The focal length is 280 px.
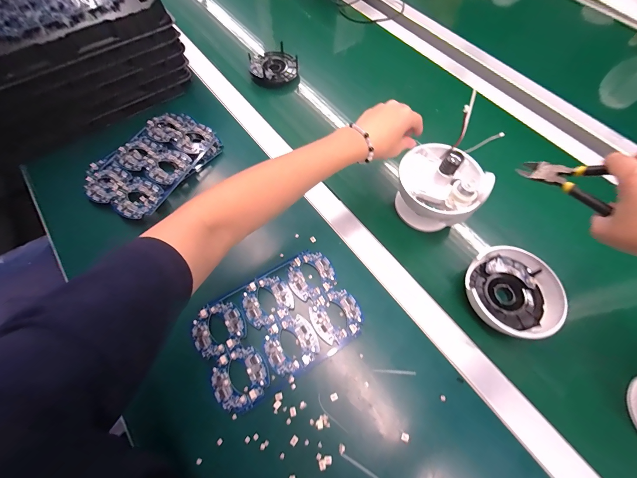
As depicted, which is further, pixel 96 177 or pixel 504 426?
pixel 96 177

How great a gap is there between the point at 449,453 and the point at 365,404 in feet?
0.335

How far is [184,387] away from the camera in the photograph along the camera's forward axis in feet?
1.116

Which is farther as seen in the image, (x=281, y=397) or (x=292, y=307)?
(x=292, y=307)

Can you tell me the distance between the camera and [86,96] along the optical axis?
1.522 ft

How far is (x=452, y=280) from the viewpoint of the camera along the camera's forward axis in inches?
17.41

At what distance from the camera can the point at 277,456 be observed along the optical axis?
0.307 m

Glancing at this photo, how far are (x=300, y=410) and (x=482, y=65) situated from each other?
772 millimetres

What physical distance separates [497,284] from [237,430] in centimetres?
38.2

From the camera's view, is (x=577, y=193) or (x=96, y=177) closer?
(x=577, y=193)

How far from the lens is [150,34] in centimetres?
45.5

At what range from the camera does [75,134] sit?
19.61 inches

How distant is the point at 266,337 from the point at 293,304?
5.4cm

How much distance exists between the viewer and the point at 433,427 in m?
0.321

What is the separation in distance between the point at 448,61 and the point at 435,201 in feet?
1.425

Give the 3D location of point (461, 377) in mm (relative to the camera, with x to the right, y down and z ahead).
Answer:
(176, 171, 342)

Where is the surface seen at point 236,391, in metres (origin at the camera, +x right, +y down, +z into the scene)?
(-0.097, 0.179, 0.327)

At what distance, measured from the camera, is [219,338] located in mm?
351

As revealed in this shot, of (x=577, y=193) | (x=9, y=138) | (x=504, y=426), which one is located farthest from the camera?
(x=9, y=138)

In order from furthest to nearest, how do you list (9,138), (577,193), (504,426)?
(9,138)
(504,426)
(577,193)

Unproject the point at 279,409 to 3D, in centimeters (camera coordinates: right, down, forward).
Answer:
(-4.5, 19.9, 32.4)

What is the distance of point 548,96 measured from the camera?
573mm
